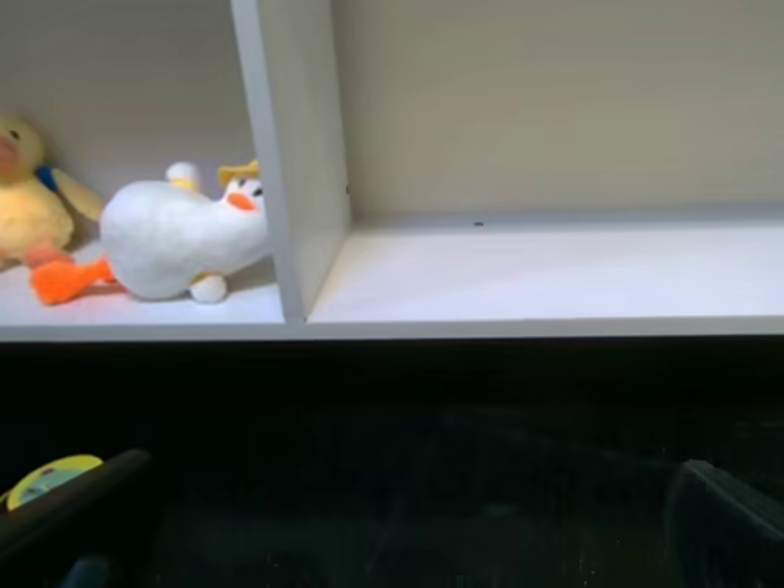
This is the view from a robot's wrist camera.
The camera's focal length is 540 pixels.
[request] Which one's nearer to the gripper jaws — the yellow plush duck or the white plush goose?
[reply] white plush goose
